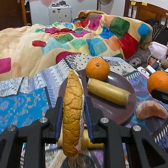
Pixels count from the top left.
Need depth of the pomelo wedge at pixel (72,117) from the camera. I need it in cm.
10.1 cm.

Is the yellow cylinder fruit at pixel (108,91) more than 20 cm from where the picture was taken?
Yes

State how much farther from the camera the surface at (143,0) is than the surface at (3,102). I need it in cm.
Around 72.3 cm deeper.

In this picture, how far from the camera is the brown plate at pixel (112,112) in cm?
Its depth is about 23.4 cm.

